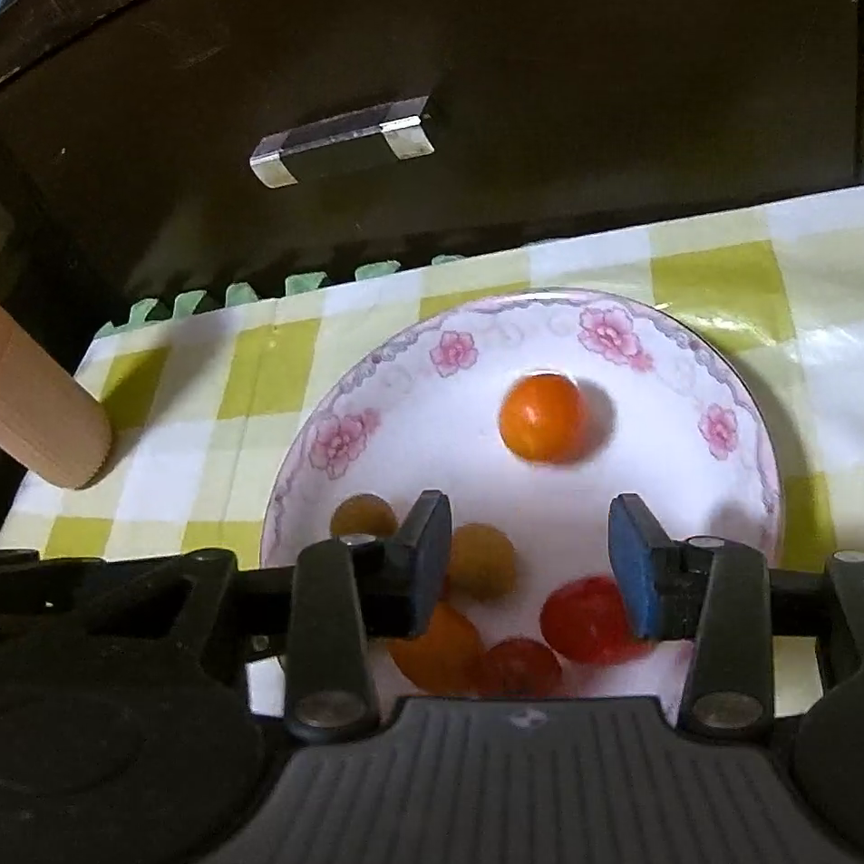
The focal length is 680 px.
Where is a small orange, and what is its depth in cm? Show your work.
Location: (544, 412)
Edges: (542, 373), (542, 461)
Apparent span = 461 - 373 = 88 px
True span ≈ 3.2 cm
Depth = focal length · true span / apparent span = 680 · 3.2 / 88 = 24.7 cm
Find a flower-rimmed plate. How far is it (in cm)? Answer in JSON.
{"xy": [408, 424], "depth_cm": 27.1}
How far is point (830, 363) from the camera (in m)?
0.240
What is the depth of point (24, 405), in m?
0.271
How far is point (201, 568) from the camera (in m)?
0.082
